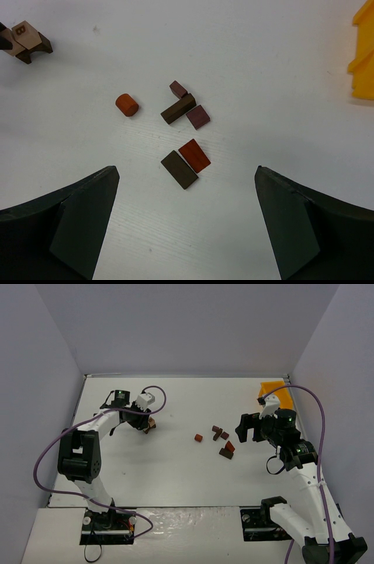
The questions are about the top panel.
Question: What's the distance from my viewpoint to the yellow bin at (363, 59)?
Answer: 32 cm

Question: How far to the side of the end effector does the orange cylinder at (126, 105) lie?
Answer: Left 10 cm

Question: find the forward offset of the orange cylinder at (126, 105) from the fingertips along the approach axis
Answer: 21 cm

